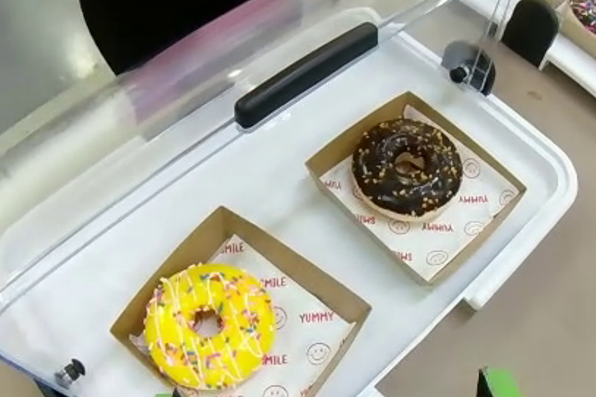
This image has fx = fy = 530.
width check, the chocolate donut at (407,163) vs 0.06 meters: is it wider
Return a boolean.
True
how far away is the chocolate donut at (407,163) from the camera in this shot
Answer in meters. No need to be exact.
That's 0.44 meters.
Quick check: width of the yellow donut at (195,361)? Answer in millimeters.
Just about 90 millimeters.
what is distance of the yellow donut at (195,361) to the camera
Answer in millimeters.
About 346 millimeters.
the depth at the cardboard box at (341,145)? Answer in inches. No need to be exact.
Close to 18 inches.
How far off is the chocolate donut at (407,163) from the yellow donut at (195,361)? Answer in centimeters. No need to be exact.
The distance is about 23 centimeters.
